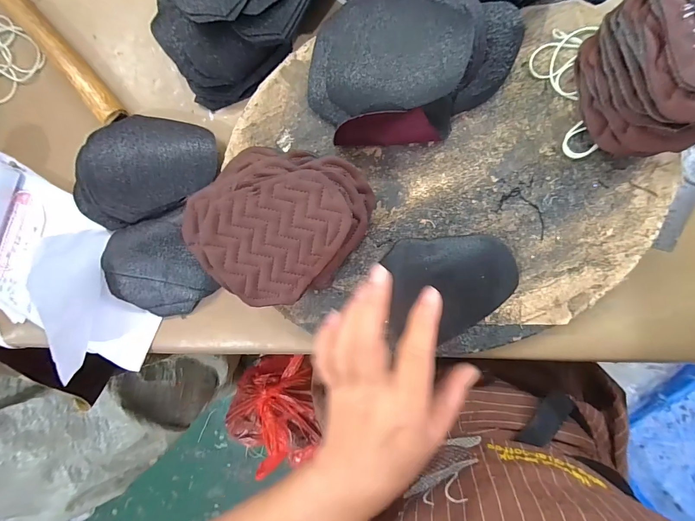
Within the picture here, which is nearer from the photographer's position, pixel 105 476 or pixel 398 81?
pixel 398 81

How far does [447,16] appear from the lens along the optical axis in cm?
20.5

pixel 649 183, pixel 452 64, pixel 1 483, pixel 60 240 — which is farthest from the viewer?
pixel 1 483

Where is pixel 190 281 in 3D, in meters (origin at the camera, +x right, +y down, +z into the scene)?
(-0.146, 0.020, 0.298)

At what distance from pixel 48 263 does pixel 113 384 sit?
0.532 metres

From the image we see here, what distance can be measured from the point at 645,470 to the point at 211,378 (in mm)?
1203

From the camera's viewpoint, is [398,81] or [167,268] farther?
[167,268]

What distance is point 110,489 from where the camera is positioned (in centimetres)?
68.7

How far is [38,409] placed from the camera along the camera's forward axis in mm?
613

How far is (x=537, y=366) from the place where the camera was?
1.185ft

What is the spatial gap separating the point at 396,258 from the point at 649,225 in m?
0.189

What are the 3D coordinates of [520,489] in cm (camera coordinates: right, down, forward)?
(11.4, 15.2, 21.1)

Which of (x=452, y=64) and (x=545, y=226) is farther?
(x=545, y=226)

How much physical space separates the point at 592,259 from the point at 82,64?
477mm

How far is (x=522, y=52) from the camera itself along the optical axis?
244mm

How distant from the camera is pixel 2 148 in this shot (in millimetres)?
327

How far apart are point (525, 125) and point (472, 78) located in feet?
0.190

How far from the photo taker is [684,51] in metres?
0.180

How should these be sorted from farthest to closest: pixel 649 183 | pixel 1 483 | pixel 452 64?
pixel 1 483, pixel 649 183, pixel 452 64

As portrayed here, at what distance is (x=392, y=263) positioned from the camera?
0.876 feet

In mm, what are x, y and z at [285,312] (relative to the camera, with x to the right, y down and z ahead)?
(-56, 47, 285)

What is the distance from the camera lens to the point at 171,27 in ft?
0.838

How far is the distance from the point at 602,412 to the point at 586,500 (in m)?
0.199
